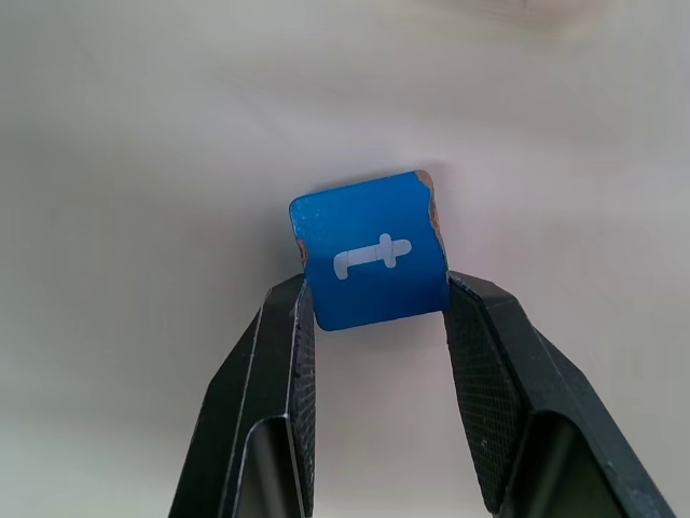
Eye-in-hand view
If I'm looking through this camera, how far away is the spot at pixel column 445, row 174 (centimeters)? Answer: It's roughly 10.0 centimeters from the lens.
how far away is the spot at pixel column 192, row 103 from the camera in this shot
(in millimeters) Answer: Approximately 97 millimeters.
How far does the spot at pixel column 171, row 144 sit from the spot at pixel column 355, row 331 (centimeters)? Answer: Close to 6.2 centimeters.
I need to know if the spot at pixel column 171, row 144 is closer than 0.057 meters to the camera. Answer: Nope.
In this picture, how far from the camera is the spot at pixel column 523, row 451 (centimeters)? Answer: Roughly 6.0 centimeters.
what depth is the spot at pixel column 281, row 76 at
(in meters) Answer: Roughly 0.096 meters.
